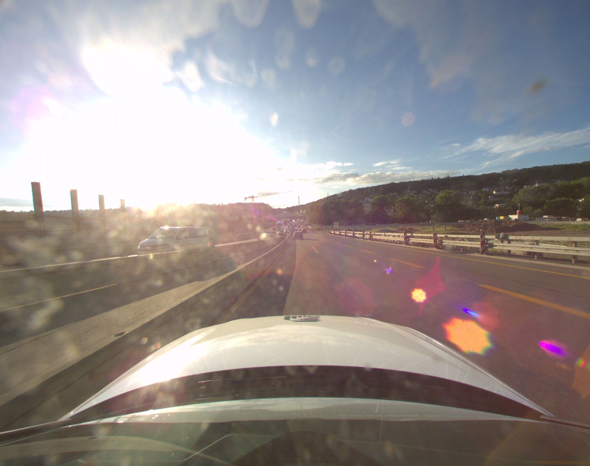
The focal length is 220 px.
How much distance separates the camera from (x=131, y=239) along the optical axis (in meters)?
29.3

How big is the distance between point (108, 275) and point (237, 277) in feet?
13.7

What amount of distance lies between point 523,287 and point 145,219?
148ft

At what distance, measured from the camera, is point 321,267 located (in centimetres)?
954

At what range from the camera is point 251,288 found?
6.15 m

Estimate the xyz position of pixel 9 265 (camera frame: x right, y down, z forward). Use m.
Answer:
(-15.05, 1.71, 11.48)

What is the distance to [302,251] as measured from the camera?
17.6 m

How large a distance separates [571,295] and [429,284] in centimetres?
272

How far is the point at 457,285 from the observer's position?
19.6ft

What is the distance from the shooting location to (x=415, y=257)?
40.4 ft

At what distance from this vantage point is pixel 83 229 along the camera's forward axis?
22.6m

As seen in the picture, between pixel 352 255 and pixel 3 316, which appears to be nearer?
pixel 3 316

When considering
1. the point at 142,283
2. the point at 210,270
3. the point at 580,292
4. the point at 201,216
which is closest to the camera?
the point at 580,292

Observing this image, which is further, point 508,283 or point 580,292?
point 508,283

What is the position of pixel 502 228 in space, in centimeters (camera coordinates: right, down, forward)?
(6785, -111, 7348)

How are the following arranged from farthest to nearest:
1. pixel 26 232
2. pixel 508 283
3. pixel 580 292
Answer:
pixel 26 232
pixel 508 283
pixel 580 292

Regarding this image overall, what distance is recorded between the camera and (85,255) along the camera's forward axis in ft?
49.2

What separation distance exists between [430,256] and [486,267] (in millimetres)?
3889

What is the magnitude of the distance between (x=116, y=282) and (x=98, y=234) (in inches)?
954

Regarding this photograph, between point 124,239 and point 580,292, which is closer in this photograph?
point 580,292

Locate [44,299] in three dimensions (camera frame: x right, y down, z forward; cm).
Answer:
(-586, 154, 509)

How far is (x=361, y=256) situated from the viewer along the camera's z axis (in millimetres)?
13410

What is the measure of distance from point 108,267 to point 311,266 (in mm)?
7139
